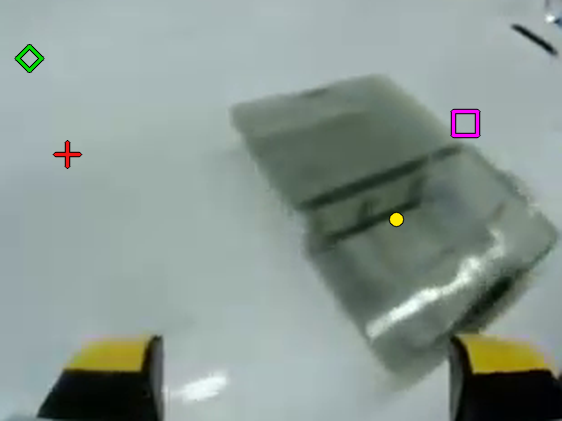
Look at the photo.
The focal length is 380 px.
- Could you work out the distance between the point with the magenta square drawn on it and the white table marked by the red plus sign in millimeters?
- 422 mm
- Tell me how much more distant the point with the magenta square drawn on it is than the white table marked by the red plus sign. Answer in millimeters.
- 70 mm
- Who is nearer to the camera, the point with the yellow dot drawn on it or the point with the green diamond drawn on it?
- the point with the yellow dot drawn on it
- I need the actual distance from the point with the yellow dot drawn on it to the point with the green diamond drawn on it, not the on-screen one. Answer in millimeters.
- 537 mm
